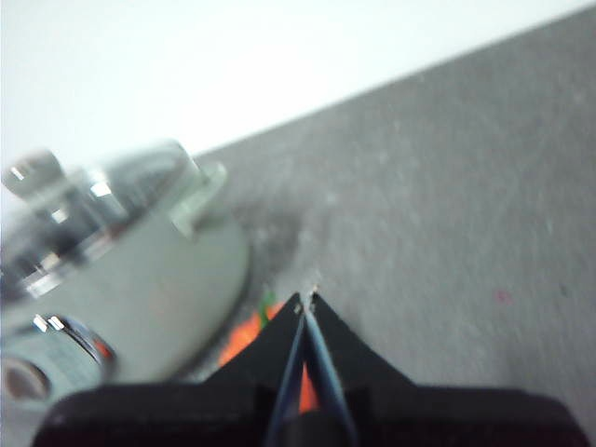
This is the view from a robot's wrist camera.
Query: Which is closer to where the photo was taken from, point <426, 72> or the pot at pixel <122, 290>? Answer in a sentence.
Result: Measured from the camera, the closer of point <426, 72> and the pot at pixel <122, 290> is the pot at pixel <122, 290>.
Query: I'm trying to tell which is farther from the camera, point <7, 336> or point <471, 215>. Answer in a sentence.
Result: Of point <7, 336> and point <471, 215>, the more remote from the camera is point <471, 215>.
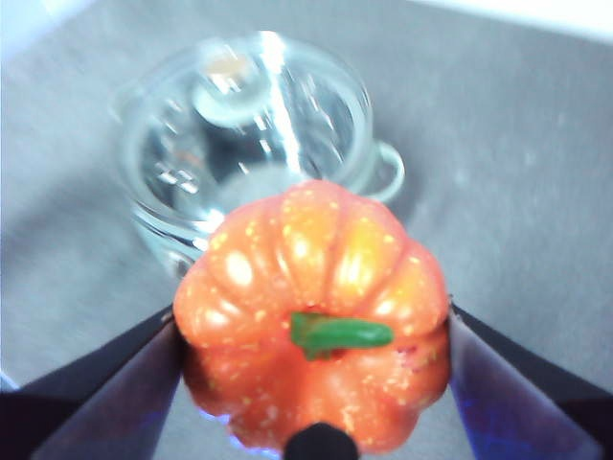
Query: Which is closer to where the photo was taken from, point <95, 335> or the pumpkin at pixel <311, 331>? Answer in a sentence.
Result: Measured from the camera, the closer of point <95, 335> and the pumpkin at pixel <311, 331> is the pumpkin at pixel <311, 331>.
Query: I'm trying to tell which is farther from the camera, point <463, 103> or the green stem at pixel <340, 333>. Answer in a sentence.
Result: Of point <463, 103> and the green stem at pixel <340, 333>, the more remote from the camera is point <463, 103>.
